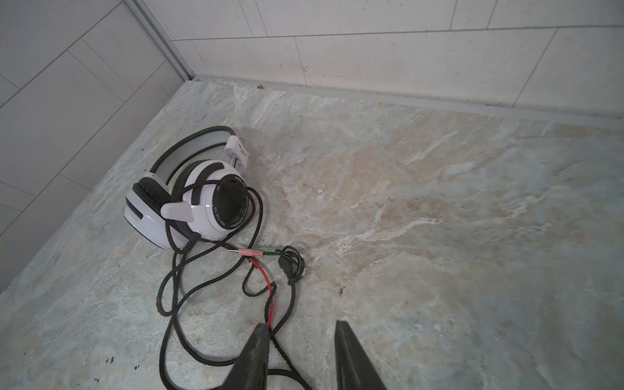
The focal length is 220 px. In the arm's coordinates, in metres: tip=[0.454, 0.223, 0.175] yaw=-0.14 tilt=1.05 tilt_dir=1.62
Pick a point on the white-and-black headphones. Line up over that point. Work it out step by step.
White-and-black headphones: at (211, 210)
Going straight down, the gripper lands at: (345, 346)
Error right in the picture ~ -0.130 m
Error up in the picture ~ 0.128 m
Picture right, in the arm's axes = (cos(yaw), sin(yaw)) = (cos(-0.14), sin(-0.14)) = (0.990, -0.140)
Picture up, in the arm's axes = (-sin(yaw), cos(yaw)) = (0.140, 0.990)
Move = error right * picture right + error up * picture up = -0.130 * (0.990, -0.140) + 0.128 * (0.140, 0.990) = (-0.111, 0.145) m
Target = tip + move = (0.454, 0.223) + (-0.111, 0.145) = (0.343, 0.368) m
Distance to move = sqrt((-0.111)**2 + 0.145**2) = 0.183 m
Lined up already (within 0.02 m)? 0.183 >= 0.02, so no
